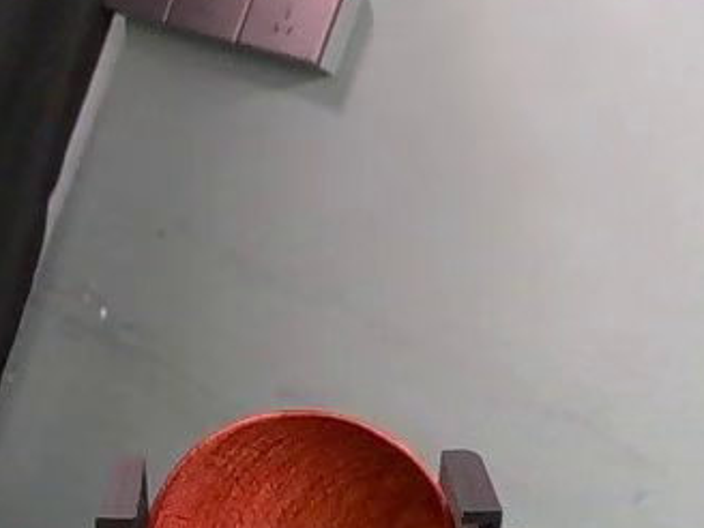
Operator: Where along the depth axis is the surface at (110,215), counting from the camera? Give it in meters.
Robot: 0.844
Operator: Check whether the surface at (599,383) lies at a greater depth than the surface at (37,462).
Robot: no
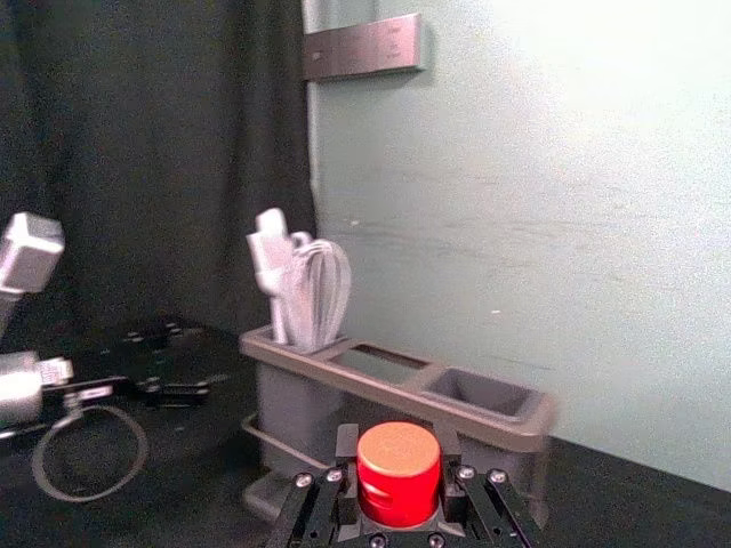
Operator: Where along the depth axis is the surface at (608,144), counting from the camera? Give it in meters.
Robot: 0.689
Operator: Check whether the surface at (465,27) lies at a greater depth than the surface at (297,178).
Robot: no
